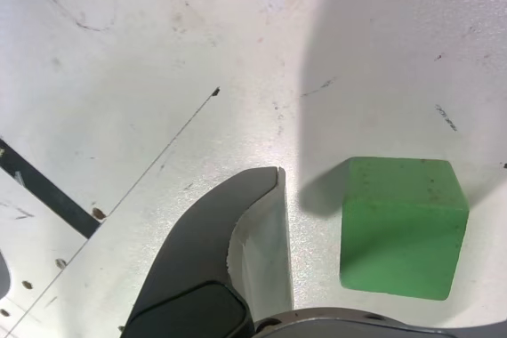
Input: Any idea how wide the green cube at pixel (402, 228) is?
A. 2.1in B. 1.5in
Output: B
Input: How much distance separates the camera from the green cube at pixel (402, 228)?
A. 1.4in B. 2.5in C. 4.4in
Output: C
